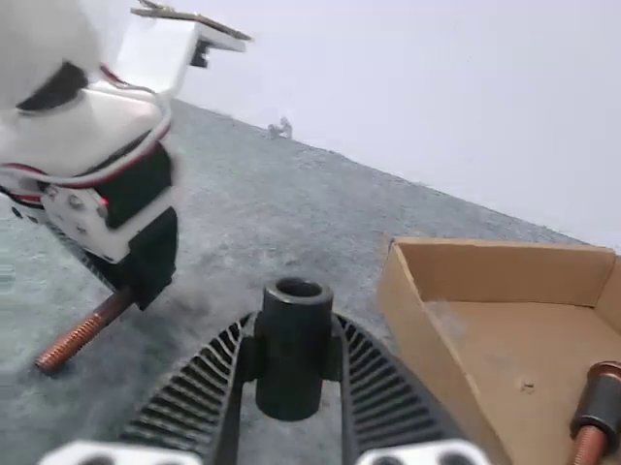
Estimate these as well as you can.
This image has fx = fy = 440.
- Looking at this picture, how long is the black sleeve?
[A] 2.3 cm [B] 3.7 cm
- B
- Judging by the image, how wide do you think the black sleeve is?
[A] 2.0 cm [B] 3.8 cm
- A
